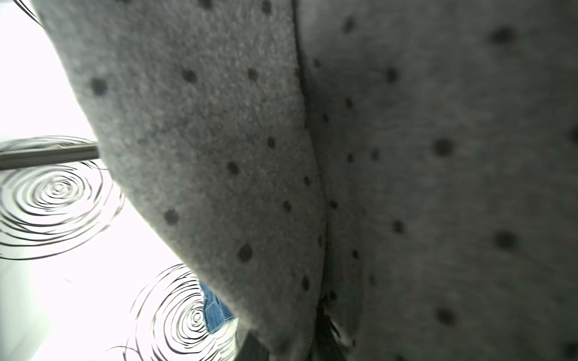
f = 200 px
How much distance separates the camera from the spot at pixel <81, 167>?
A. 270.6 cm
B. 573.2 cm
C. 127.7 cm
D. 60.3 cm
D. 60.3 cm

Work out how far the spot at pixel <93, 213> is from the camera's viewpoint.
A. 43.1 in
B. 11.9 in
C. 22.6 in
C. 22.6 in

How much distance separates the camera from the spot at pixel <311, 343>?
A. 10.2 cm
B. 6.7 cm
B. 6.7 cm

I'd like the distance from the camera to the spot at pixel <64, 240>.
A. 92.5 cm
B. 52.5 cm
B. 52.5 cm

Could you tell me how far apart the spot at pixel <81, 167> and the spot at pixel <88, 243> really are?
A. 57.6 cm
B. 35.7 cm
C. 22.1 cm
C. 22.1 cm

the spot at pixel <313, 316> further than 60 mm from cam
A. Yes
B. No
A. Yes

